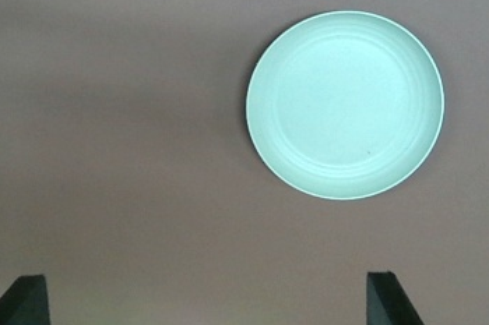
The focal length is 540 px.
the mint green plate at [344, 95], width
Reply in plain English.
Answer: The true width of the mint green plate at [344, 95] is 8.7 inches.
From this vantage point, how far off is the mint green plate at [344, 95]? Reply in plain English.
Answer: The mint green plate at [344, 95] lies at roughly 24.7 inches from the camera.
